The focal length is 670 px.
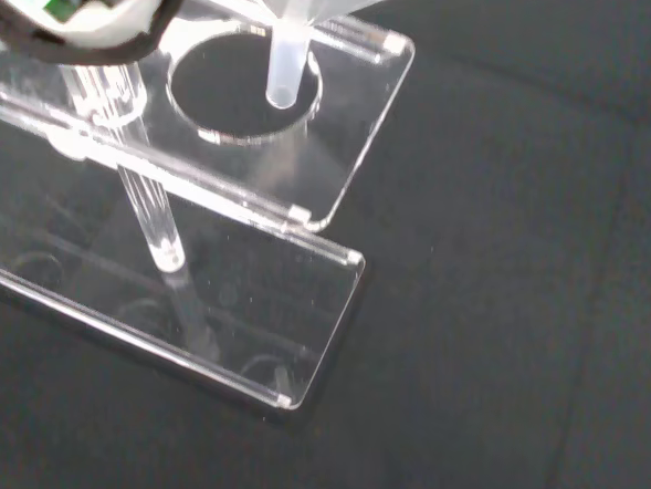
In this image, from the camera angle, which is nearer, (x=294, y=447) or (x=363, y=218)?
(x=294, y=447)

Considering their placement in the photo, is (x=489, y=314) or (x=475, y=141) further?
(x=475, y=141)

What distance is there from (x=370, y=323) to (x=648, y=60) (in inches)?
10.99

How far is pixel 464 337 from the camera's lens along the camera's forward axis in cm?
36.9

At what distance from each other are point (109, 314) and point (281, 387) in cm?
9.9

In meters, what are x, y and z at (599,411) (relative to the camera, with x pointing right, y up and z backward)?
(0.144, -0.088, -0.356)

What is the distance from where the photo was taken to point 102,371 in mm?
348

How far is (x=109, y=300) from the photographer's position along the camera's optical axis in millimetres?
364

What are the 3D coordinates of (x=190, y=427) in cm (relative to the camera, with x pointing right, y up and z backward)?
(-6.7, -9.1, -33.8)

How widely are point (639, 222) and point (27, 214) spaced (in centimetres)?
35.7

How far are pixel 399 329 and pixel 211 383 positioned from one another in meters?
0.104

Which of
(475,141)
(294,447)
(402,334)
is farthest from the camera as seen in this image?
(475,141)

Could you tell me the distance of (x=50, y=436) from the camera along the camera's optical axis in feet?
1.090

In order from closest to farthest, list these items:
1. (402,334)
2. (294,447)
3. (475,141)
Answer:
(294,447) → (402,334) → (475,141)

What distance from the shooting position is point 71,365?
0.348 metres

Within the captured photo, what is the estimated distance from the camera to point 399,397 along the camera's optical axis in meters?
0.352

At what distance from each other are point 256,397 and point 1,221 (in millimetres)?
174

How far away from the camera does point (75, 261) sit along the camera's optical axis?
0.373m

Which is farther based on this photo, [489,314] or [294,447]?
[489,314]

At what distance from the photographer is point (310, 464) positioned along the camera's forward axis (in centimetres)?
33.4

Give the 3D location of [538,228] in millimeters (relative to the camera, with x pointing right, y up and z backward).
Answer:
(127, 10, -403)

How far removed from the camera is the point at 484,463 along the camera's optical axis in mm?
341

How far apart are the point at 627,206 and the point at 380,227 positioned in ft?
0.503
